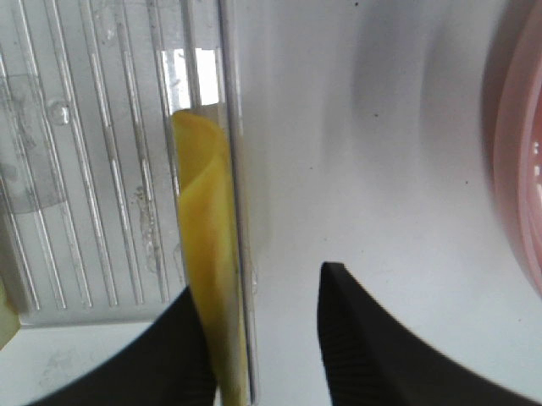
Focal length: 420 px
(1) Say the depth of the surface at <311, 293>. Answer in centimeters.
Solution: 18.4 centimetres
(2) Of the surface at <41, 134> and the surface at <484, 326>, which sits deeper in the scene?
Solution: the surface at <484, 326>
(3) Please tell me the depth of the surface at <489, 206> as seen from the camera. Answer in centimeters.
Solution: 17.3 centimetres
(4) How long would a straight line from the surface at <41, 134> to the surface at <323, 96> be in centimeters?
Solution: 10.5 centimetres
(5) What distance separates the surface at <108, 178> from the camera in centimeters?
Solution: 16.2 centimetres
